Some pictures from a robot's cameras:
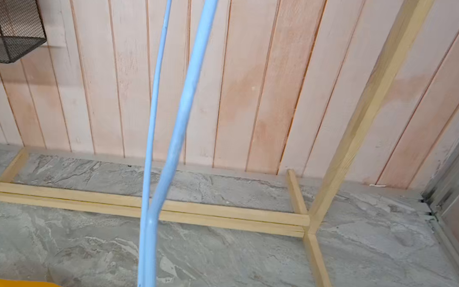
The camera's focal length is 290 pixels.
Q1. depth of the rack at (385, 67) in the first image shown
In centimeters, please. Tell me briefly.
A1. About 36.1 cm from the camera.

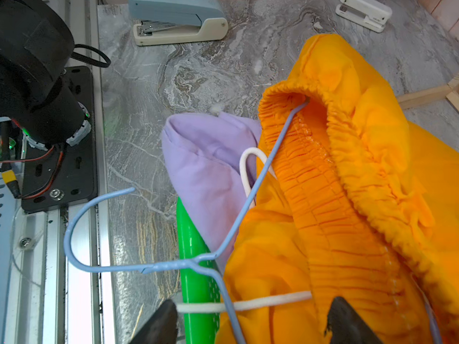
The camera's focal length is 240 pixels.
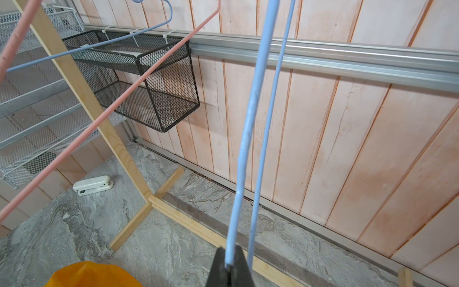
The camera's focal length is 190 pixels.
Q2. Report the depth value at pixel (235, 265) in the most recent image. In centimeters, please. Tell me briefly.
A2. Close to 7.3 cm.

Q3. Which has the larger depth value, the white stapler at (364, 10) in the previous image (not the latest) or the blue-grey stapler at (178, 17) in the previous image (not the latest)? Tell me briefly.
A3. The white stapler.

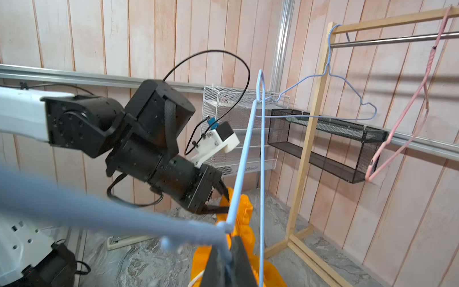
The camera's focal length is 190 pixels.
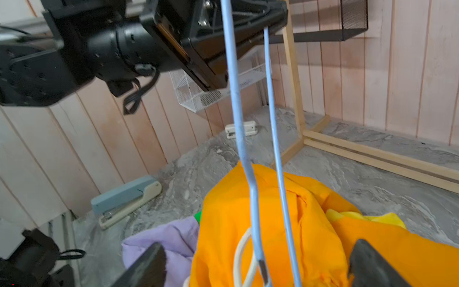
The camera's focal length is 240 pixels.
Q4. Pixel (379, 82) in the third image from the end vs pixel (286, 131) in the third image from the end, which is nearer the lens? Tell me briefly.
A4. That's pixel (379, 82) in the third image from the end.

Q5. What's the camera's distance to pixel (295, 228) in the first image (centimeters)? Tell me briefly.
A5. The depth is 51.2 cm.

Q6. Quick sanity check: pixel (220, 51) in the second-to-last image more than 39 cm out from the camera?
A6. Yes.

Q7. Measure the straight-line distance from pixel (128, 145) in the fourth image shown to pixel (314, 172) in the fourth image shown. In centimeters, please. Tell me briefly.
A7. Around 70.0 cm.

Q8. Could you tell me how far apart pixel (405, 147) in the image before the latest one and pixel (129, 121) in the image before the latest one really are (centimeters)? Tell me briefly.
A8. It comes to 66.3 cm.

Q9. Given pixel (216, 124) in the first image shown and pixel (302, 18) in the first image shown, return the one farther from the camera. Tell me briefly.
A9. Pixel (216, 124) in the first image shown is the more distant one.

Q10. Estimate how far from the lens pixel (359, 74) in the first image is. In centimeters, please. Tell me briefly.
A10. Roughly 55.8 cm.

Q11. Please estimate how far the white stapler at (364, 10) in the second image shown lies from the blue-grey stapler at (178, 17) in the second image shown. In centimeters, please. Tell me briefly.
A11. That's roughly 36.6 cm.

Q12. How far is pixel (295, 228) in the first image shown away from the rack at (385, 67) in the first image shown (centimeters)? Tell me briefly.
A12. Approximately 26.1 cm.

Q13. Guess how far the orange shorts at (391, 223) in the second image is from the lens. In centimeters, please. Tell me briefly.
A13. Around 13.0 cm.

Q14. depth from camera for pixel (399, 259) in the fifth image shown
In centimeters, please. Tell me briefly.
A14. Roughly 22.1 cm from the viewpoint.

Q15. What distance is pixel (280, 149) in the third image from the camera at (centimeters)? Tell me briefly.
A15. 42.9 cm or so.

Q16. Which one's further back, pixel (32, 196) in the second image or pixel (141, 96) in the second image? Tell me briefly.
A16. pixel (141, 96) in the second image

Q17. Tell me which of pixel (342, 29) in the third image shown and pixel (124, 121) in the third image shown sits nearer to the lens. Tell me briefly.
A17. Pixel (342, 29) in the third image shown is nearer the lens.

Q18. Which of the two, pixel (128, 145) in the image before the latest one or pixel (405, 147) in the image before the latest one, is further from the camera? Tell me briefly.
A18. Looks like pixel (405, 147) in the image before the latest one.

